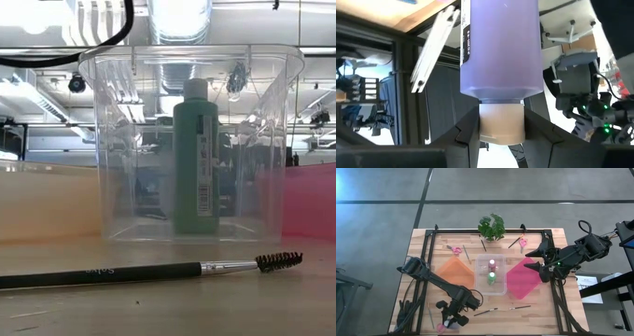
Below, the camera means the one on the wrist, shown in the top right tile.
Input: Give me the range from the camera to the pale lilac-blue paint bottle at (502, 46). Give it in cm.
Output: Approx. 7.3 cm
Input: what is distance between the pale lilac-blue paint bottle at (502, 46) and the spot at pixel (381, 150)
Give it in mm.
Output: Approx. 60 mm
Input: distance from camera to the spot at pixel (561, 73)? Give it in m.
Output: Approx. 2.361 m
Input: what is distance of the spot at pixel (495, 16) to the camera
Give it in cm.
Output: Approx. 7.4 cm
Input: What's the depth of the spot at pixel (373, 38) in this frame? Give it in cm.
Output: Approx. 23.7 cm
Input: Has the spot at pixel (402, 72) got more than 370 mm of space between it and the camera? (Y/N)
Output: N
